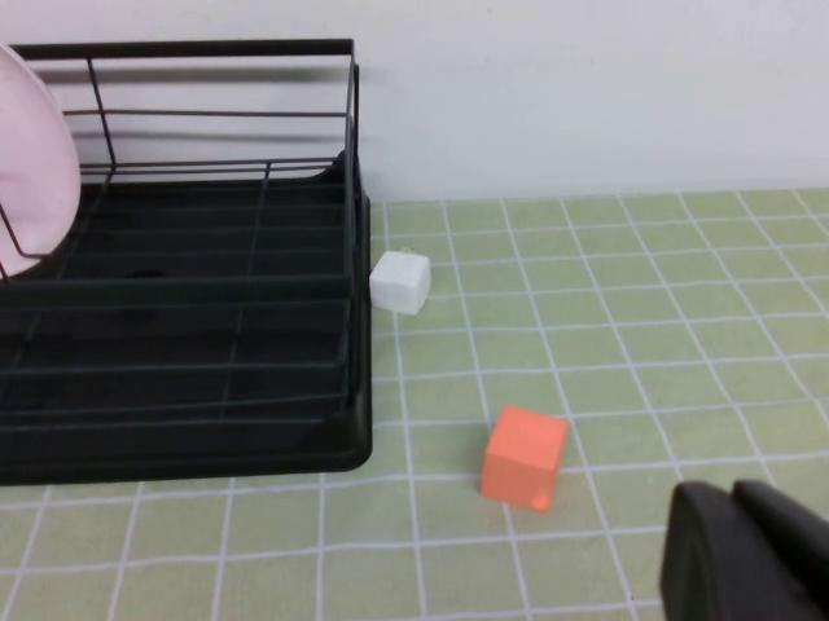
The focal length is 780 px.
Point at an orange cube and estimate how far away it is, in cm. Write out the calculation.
Position in the image: (523, 457)
Edge pixels: (511, 503), (534, 411)
Size in pixels = sqrt((534 - 511)^2 + (503 - 411)^2) = 95 px
True size ≈ 4.8 cm
Distance = focal length * true size / size in pixels = 780 * 4.8 / 95 = 39.4 cm
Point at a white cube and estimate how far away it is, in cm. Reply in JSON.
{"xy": [399, 281], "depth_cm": 50.6}
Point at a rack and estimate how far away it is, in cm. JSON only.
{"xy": [194, 51], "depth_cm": 56.0}
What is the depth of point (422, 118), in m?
0.62
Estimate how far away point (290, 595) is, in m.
0.36
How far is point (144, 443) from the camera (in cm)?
41.4
